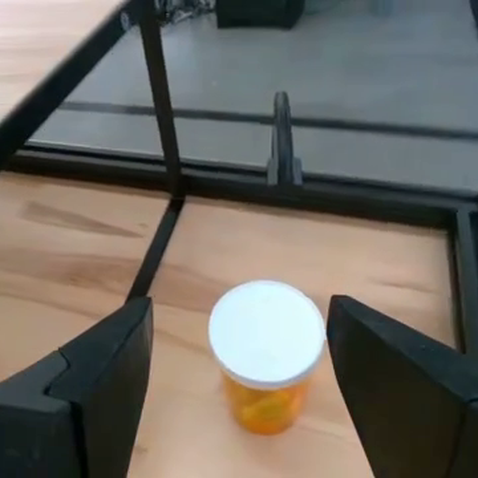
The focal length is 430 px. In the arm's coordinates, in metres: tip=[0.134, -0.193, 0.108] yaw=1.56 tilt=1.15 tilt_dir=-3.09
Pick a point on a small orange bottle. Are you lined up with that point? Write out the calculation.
Small orange bottle: at (266, 355)
Spot straight below the gripper: (264, 474)
Gap right in the image ≈ 0.006 m
Gap up in the image ≈ 0.023 m
Image right, in the arm's axes = (cos(yaw), sin(yaw)) = (cos(1.56), sin(1.56)) = (0.011, 1.000)
Image up, in the arm's axes = (-sin(yaw), cos(yaw)) = (-1.000, 0.011)
Move = gap right · image right + gap up · image up = 0.006 · (0.011, 1.000) + 0.023 · (-1.000, 0.011) = (-0.023, 0.006) m
New position = tip + move = (0.134, -0.193) + (-0.023, 0.006) = (0.111, -0.187) m
Length of the move = √((-0.023)² + 0.006²) = 0.024 m
Lined up (within 0.02 m)? 0.024 ≥ 0.02, so no
